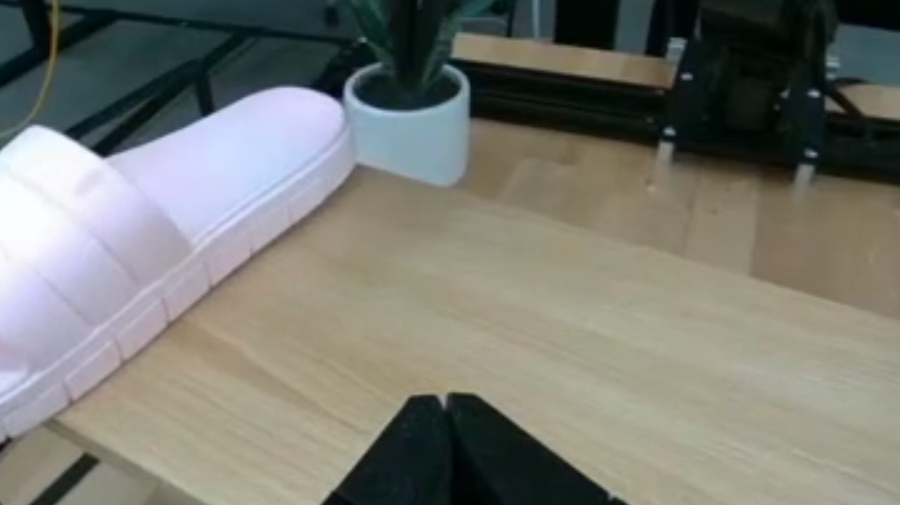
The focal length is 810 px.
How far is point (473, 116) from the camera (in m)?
0.764
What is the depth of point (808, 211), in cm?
62.4
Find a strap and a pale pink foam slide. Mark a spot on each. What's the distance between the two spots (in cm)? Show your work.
Strap: pixel (43, 158), depth ≈ 30.5 cm
Pale pink foam slide: pixel (76, 246), depth ≈ 29.0 cm
Gap in the image plane ≈ 3.9 cm
Depth gap = 30.5 - 29.0 = 1.5 cm
Distance = √(gap in the image plane² + depth gap²) = √(3.9² + 1.5²) = 4.2 cm
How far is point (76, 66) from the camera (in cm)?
311.7
